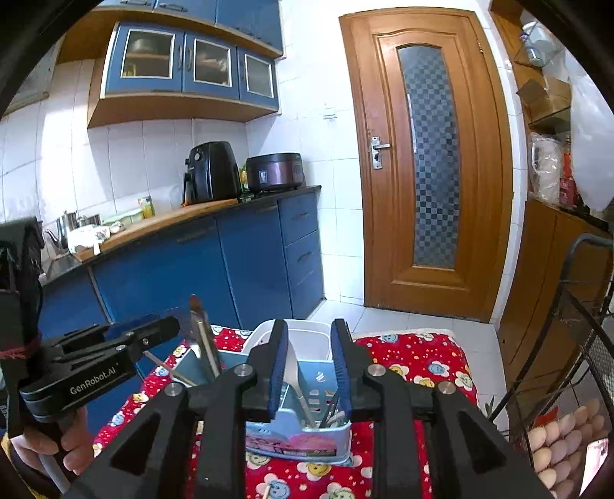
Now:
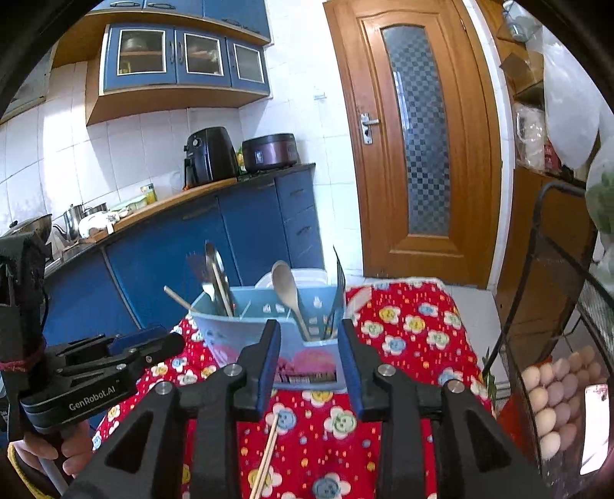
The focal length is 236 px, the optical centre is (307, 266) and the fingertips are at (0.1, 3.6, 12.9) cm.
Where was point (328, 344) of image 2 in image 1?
[329, 430]
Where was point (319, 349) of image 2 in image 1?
[319, 434]
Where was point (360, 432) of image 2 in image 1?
out of view
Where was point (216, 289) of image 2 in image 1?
[202, 350]
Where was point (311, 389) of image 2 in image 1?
[307, 460]
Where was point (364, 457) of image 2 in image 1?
out of view
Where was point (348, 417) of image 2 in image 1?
[346, 493]
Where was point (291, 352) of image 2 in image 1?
[288, 434]
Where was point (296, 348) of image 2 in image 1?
[293, 431]
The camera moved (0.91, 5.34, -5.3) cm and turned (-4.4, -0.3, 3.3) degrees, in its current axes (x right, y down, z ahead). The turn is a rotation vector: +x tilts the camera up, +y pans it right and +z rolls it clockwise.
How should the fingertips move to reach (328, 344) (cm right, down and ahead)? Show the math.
In image 1: (329, 430)
Lens distortion: too large to triangulate
Depth ≈ 24.4 cm
Right of the camera ≈ 2.2 cm
Down from the camera ≈ 8.3 cm
From the fingertips = (right, down, depth) - fingertips = (2.2, 8.3, 24.4) - (0.1, 3.6, 12.9) = (2.1, 4.7, 11.5) cm
Between the fingers? no
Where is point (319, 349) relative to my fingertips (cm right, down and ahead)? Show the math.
In image 1: (319, 434)
Lens distortion: too large to triangulate
Depth ≈ 24.8 cm
Right of the camera ≈ 1.3 cm
Down from the camera ≈ 9.1 cm
From the fingertips = (right, down, depth) - fingertips = (1.3, 9.1, 24.8) - (0.1, 3.6, 12.9) = (1.2, 5.5, 11.9) cm
Between the fingers? no
